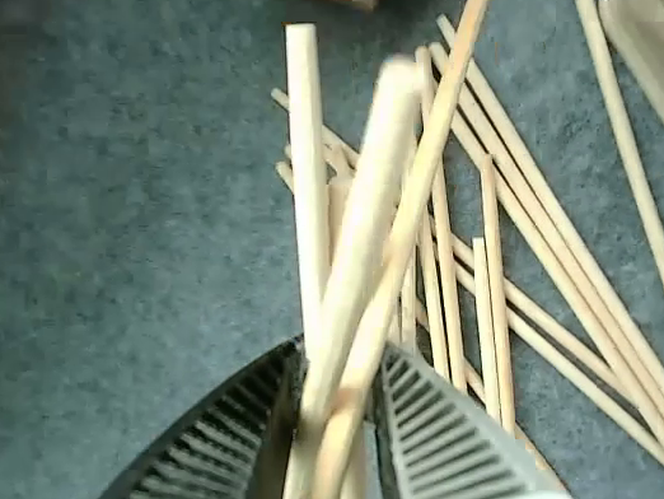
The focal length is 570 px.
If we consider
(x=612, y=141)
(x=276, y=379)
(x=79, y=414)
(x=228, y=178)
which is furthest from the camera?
(x=79, y=414)

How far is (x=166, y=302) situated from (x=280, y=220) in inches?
2.76

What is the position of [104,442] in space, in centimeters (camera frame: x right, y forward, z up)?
(-11.5, 29.3, -9.7)

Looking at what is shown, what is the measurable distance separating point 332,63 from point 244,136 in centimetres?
4.9

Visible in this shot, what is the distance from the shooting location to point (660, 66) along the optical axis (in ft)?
0.61

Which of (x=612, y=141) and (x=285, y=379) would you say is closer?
(x=285, y=379)

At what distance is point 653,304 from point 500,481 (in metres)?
0.16

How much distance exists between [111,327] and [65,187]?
70mm

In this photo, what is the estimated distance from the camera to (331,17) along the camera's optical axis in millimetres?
232

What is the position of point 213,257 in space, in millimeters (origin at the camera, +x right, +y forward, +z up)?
(-54, 262, -4)

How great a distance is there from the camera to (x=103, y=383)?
28.8 cm

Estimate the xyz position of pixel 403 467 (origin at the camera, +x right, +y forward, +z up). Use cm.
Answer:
(1.2, 9.1, -3.5)

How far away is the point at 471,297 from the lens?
0.23 metres

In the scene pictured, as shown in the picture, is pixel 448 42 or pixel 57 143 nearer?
pixel 448 42

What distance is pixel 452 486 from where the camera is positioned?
8.5 centimetres

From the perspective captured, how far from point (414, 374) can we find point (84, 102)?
220mm

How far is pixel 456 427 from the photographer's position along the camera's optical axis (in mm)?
98

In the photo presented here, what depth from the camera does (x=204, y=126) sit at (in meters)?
0.25

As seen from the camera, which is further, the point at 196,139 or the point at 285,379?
the point at 196,139

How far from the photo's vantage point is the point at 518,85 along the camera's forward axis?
0.22 m

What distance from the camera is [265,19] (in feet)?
0.79

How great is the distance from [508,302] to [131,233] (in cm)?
17.2

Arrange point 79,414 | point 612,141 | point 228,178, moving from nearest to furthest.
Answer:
point 612,141, point 228,178, point 79,414
